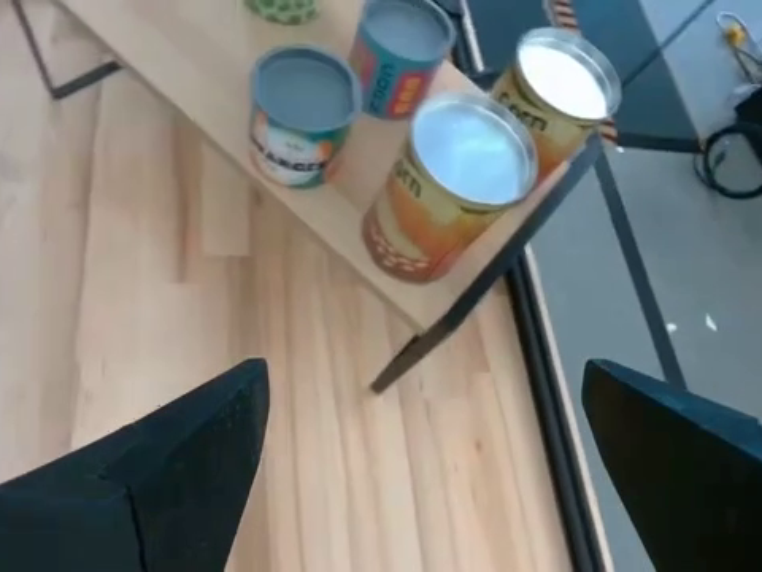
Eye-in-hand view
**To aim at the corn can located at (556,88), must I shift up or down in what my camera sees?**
I'd say up.

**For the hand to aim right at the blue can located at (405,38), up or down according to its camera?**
Looks like up.

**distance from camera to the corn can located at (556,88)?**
29.4 centimetres or so.

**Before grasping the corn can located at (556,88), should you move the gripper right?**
yes

